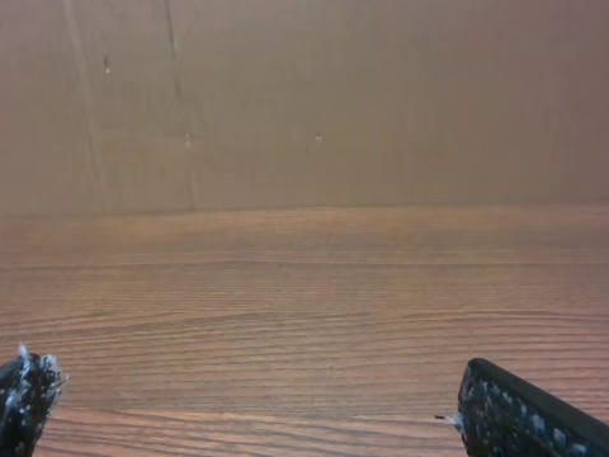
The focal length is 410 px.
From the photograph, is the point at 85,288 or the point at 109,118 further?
the point at 109,118

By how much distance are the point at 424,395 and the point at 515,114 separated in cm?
43.4

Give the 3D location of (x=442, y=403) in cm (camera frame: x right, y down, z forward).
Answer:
(10.1, 12.9, 31.6)

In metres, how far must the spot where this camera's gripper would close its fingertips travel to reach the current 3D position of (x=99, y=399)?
0.287

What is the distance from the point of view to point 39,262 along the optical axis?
510 millimetres

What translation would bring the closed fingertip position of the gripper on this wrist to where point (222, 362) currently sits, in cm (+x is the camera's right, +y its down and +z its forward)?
(-6.1, 8.2, 25.7)

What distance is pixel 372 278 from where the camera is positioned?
0.464m

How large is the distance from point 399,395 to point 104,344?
264 mm

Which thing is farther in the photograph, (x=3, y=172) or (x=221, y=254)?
(x=3, y=172)

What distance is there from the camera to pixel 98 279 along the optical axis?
0.467m

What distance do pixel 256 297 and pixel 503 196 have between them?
1.368ft

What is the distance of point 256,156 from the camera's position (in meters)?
0.609

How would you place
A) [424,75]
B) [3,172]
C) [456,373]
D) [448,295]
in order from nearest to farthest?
[456,373], [448,295], [424,75], [3,172]

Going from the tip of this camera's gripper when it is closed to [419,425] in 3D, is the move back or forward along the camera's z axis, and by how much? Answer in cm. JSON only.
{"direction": "forward", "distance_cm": 20.4}

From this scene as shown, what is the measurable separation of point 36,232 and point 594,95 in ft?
2.652

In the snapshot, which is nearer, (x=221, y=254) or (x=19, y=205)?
(x=221, y=254)

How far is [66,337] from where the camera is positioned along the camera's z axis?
0.378 m

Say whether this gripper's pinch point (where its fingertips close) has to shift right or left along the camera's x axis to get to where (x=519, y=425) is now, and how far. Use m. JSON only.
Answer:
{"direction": "right", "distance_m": 0.050}

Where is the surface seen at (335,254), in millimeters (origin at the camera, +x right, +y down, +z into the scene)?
(36, 32, 514)

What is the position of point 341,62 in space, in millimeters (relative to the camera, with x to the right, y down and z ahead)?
(48, -221, 555)

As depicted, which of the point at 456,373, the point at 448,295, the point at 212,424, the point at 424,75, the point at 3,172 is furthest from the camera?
the point at 3,172

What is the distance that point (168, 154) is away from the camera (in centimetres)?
60.4

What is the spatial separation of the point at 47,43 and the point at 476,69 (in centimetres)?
58.3

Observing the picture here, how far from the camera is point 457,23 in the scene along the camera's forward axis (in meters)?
0.537

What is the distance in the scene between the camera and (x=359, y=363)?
35.2cm

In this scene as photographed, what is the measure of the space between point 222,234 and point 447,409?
1.187 feet

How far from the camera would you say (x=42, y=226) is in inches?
23.96
